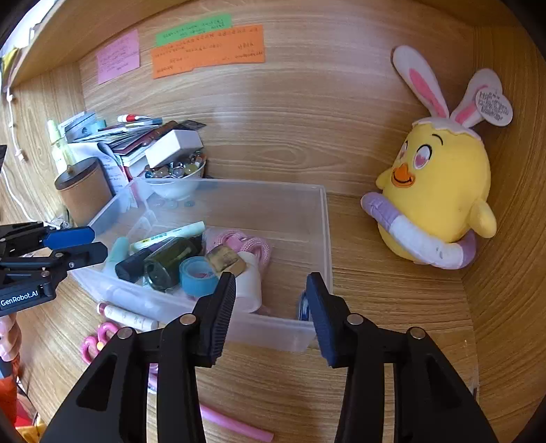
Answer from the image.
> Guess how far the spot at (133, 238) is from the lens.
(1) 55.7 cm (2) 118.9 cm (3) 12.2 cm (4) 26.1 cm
(4) 26.1 cm
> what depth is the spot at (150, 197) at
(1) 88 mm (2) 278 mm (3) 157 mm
(2) 278 mm
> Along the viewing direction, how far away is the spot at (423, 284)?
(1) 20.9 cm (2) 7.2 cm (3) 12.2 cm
(1) 20.9 cm
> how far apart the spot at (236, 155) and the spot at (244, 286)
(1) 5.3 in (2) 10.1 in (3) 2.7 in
(2) 10.1 in
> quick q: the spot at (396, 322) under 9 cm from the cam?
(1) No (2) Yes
(1) No
